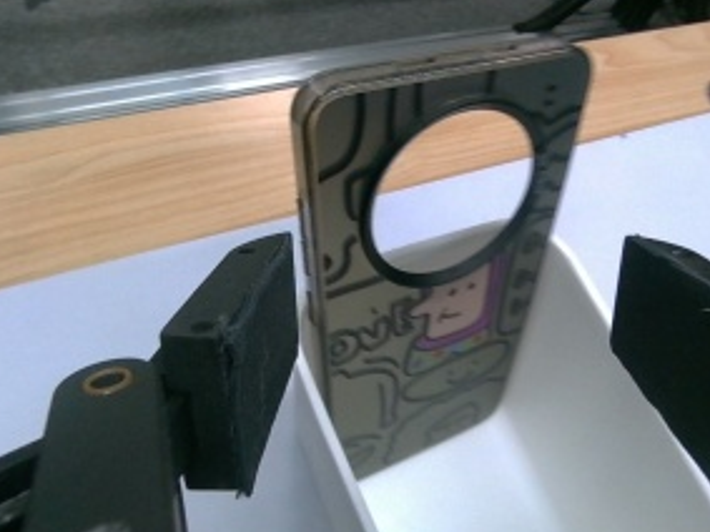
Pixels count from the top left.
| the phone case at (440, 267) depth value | 16 cm |
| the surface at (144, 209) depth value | 29 cm |
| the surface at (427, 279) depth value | 16 cm |
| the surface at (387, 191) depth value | 32 cm |
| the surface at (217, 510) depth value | 22 cm |
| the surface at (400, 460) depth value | 23 cm |
